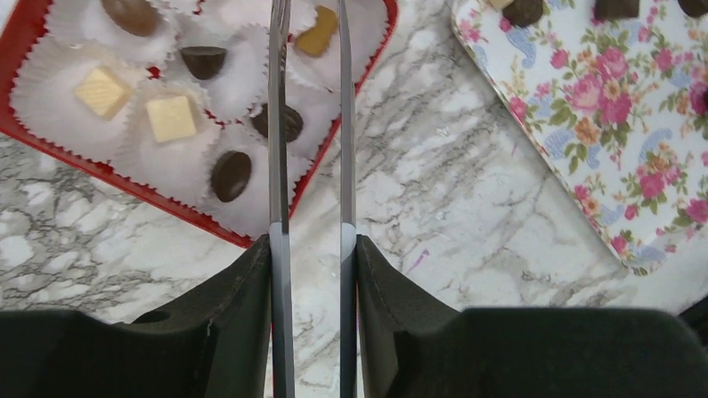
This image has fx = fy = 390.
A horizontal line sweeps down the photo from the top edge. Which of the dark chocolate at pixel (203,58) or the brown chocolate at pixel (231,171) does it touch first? the dark chocolate
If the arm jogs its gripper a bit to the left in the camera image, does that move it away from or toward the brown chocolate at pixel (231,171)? toward
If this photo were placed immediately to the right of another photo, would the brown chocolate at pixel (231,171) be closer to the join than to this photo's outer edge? yes
